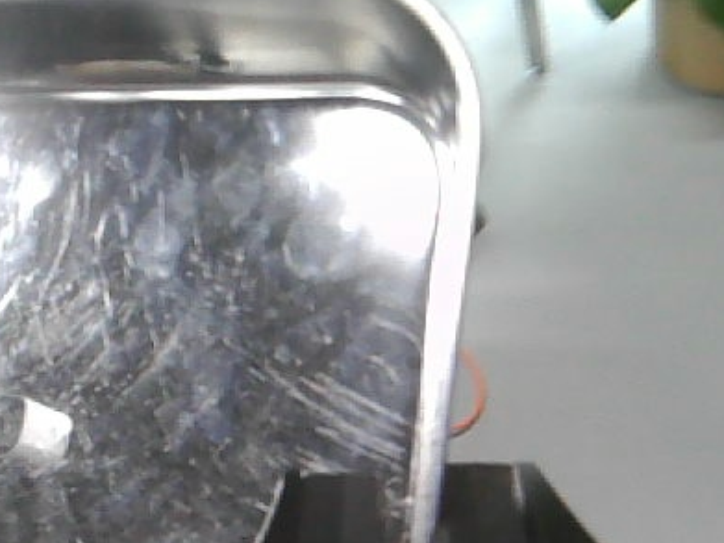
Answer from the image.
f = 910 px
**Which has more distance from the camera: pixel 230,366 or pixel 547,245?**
Pixel 547,245.

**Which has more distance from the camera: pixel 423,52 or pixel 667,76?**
Pixel 667,76.

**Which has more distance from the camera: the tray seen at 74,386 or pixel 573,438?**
Pixel 573,438.

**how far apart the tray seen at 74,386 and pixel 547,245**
Around 1286mm.

